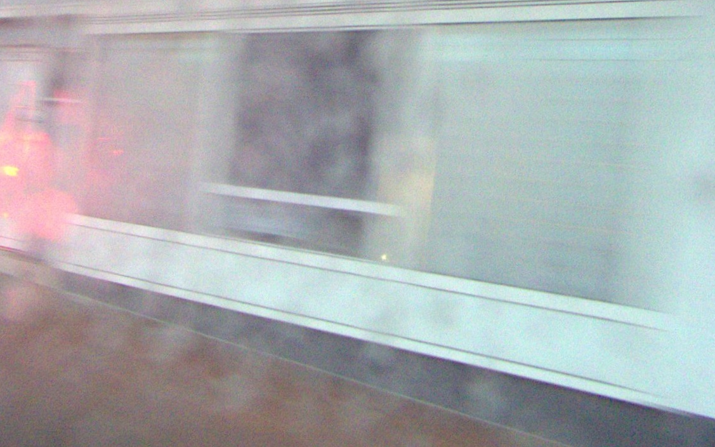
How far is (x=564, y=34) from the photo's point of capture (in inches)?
158

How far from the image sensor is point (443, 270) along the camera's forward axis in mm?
4236

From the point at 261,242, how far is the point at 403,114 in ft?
4.83

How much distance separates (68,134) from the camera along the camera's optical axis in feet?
19.6

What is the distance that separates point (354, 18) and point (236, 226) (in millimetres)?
1821

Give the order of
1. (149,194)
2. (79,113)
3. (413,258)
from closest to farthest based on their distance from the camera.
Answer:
(413,258)
(149,194)
(79,113)

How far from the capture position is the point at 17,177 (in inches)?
252

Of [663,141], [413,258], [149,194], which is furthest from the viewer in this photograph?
[149,194]

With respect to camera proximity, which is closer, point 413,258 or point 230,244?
point 413,258

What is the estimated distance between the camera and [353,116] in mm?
4607

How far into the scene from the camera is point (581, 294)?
3.90m

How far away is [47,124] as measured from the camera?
6090 mm

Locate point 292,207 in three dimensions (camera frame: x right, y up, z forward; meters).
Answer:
(-0.51, 0.12, 4.85)

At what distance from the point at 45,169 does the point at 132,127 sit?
1320 mm

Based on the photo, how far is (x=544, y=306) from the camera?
395 centimetres

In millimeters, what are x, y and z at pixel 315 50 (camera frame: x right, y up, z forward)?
(-316, 1258, 4658)

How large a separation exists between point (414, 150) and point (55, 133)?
12.6ft

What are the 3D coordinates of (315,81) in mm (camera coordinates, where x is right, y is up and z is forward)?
(-318, 1039, 4699)

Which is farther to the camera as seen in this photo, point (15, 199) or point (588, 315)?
point (15, 199)

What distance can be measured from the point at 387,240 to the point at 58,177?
3601 mm

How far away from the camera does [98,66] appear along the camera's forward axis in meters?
5.70

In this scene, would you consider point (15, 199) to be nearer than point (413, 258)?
No

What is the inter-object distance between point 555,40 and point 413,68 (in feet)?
3.08
